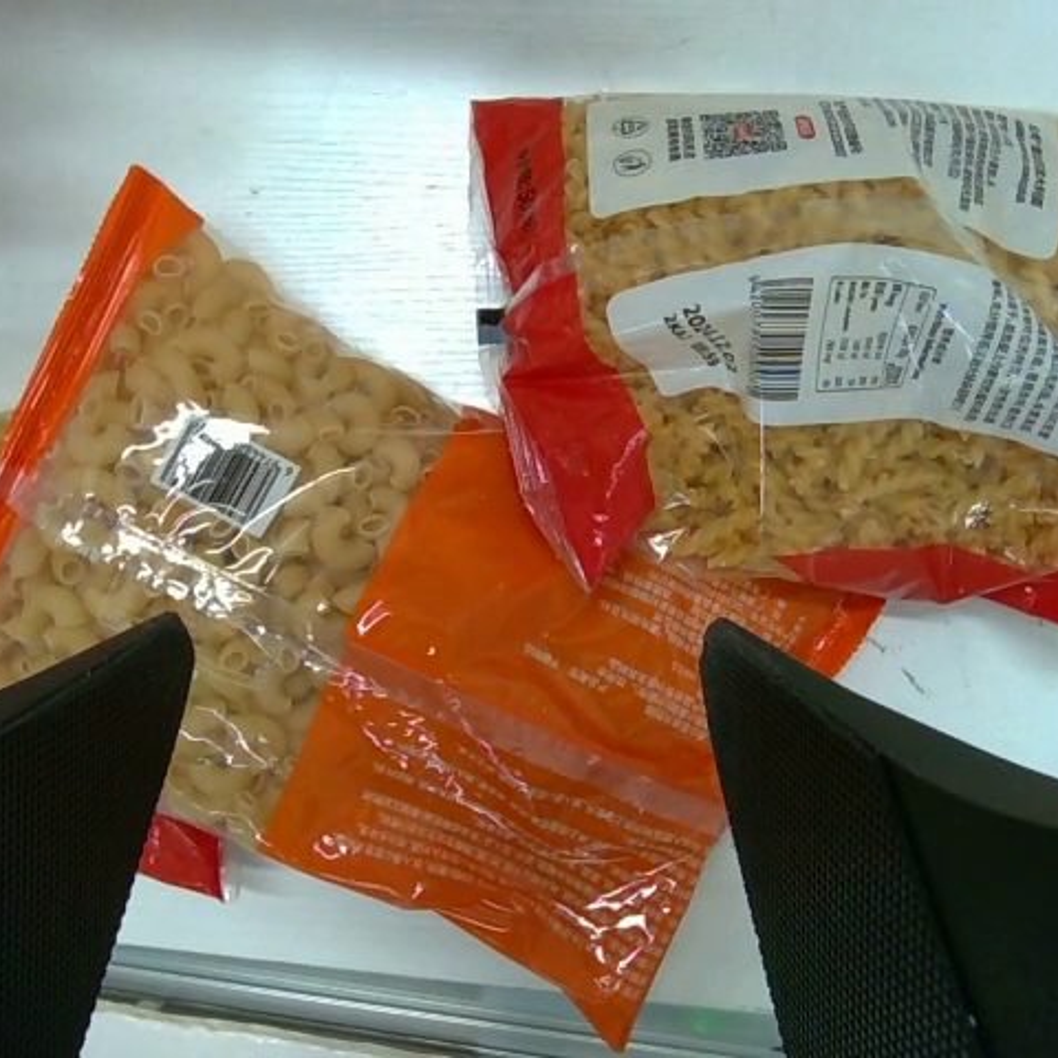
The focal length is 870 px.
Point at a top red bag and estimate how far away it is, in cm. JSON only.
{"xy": [847, 325], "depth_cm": 22.4}
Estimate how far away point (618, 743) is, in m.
0.269
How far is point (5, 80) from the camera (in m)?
0.325
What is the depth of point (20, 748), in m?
0.095
